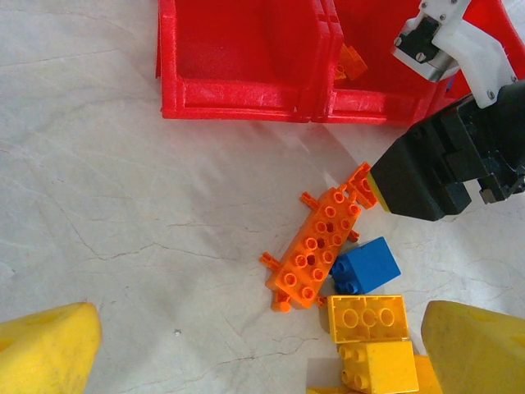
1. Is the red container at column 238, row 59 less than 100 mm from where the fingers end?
no
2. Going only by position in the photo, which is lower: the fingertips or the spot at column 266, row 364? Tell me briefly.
The spot at column 266, row 364 is lower in the photo.
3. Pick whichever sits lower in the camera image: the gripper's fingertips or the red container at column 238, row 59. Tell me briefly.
In the camera image, the gripper's fingertips appear lower than the red container at column 238, row 59.
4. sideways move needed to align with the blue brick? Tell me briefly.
Approximately 75 mm to the right.
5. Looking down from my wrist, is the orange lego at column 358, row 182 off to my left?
no
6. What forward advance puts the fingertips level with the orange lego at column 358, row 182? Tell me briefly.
Roughly 194 mm ahead of the tips.
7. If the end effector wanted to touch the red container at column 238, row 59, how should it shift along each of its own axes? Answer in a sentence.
Move the gripper 18 mm to the left, 57 mm up and 254 mm forward.
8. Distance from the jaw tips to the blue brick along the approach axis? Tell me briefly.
119 mm forward.
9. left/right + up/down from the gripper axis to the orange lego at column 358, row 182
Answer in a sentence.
It's 88 mm to the right and 40 mm down in the gripper's frame.
